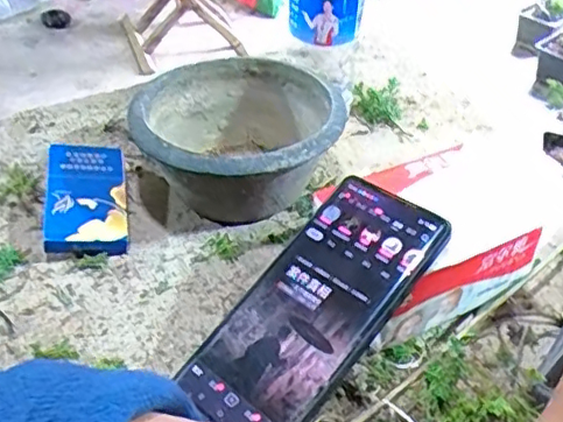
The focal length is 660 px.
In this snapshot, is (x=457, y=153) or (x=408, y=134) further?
(x=408, y=134)

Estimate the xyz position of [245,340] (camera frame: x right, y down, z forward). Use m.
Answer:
(-0.020, 0.072, 0.362)

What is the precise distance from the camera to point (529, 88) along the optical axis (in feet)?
5.877

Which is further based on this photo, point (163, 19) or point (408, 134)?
point (163, 19)

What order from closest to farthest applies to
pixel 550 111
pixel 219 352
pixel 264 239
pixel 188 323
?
1. pixel 219 352
2. pixel 188 323
3. pixel 264 239
4. pixel 550 111

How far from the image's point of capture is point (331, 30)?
51.4 cm

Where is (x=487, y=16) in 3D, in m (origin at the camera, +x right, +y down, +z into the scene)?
(0.638, -0.600, 2.043)

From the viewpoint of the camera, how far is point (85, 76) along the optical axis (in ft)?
5.498

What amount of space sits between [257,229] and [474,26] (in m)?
1.746

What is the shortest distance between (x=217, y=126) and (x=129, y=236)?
0.127 metres

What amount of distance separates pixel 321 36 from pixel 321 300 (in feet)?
0.770

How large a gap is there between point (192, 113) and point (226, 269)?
14.0 centimetres

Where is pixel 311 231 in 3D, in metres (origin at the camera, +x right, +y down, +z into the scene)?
(0.018, 0.012, 0.384)

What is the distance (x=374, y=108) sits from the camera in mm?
586

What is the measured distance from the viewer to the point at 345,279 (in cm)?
36.4

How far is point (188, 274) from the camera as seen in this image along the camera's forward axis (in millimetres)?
450

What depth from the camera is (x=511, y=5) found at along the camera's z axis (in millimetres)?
2079

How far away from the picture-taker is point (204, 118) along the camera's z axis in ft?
1.734

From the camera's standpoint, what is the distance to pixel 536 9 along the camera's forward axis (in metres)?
1.807

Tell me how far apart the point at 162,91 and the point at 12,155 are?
0.142 meters

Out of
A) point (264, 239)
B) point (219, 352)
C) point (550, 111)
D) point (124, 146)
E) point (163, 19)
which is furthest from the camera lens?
point (163, 19)

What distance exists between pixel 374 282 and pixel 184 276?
14.8 cm

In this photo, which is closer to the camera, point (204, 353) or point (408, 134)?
point (204, 353)
